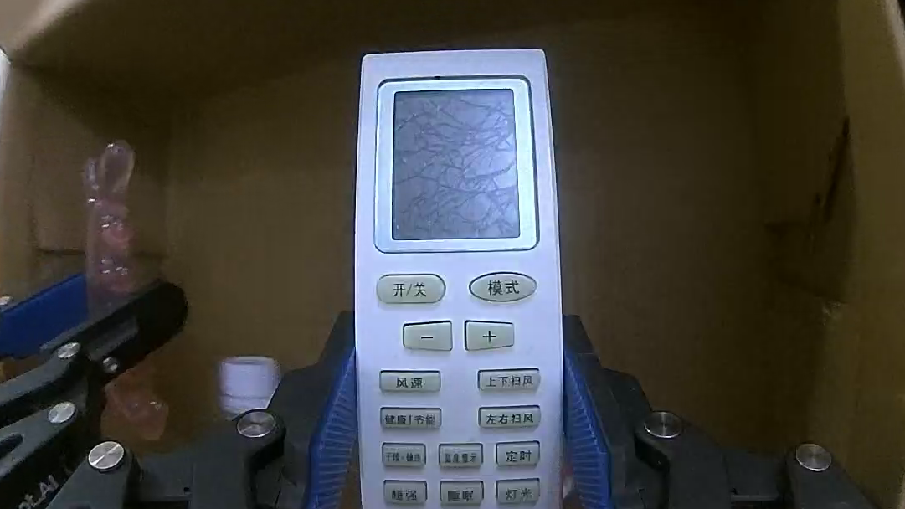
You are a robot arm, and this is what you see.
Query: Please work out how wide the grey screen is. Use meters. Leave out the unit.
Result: 0.027
